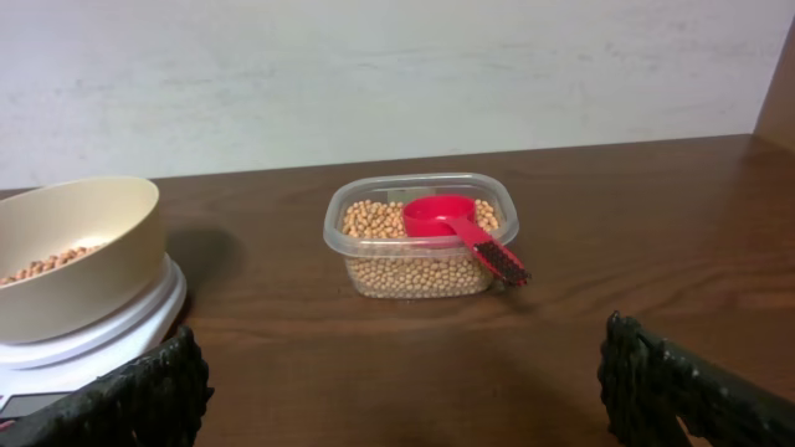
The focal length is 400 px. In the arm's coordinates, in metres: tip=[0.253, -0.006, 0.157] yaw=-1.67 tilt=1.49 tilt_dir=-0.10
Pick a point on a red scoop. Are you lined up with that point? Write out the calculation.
Red scoop: at (435, 219)
Spot straight below the gripper: below the image
Gap right in the image ~ 0.026 m
Gap up in the image ~ 0.217 m
Image right, in the arm's axes = (cos(yaw), sin(yaw)) = (cos(-1.67), sin(-1.67)) = (-0.099, -0.995)
Image up, in the arm's axes = (-sin(yaw), cos(yaw)) = (0.995, -0.099)
Move = gap right * image right + gap up * image up = 0.026 * (-0.099, -0.995) + 0.217 * (0.995, -0.099) = (0.213, -0.047) m
Goal = tip + move = (0.253, -0.006) + (0.213, -0.047) = (0.466, -0.053) m
Distance to move = sqrt(0.213**2 + (-0.047)**2) = 0.218 m
Lined up (within 0.02 m)? 0.218 >= 0.02, so no
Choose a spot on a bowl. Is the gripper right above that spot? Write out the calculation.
Bowl: at (83, 212)
Spot straight below the gripper: below the image
Gap right in the image ~ -0.297 m
Gap up in the image ~ 0.262 m
Image right, in the arm's axes = (cos(yaw), sin(yaw)) = (cos(-1.67), sin(-1.67)) = (-0.099, -0.995)
Image up, in the arm's axes = (-sin(yaw), cos(yaw)) = (0.995, -0.099)
Move = gap right * image right + gap up * image up = -0.297 * (-0.099, -0.995) + 0.262 * (0.995, -0.099) = (0.290, 0.270) m
Goal = tip + move = (0.253, -0.006) + (0.290, 0.270) = (0.543, 0.264) m
Distance to move = sqrt(0.290**2 + 0.270**2) = 0.396 m
Lined up (within 0.02 m)? 0.396 >= 0.02, so no
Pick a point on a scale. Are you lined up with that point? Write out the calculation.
Scale: at (51, 366)
Spot straight below the gripper: below the image
Gap right in the image ~ -0.256 m
Gap up in the image ~ 0.131 m
Image right, in the arm's axes = (cos(yaw), sin(yaw)) = (cos(-1.67), sin(-1.67)) = (-0.099, -0.995)
Image up, in the arm's axes = (-sin(yaw), cos(yaw)) = (0.995, -0.099)
Move = gap right * image right + gap up * image up = -0.256 * (-0.099, -0.995) + 0.131 * (0.995, -0.099) = (0.156, 0.242) m
Goal = tip + move = (0.253, -0.006) + (0.156, 0.242) = (0.409, 0.236) m
Distance to move = sqrt(0.156**2 + 0.242**2) = 0.288 m
Lined up (within 0.02 m)? 0.288 >= 0.02, so no
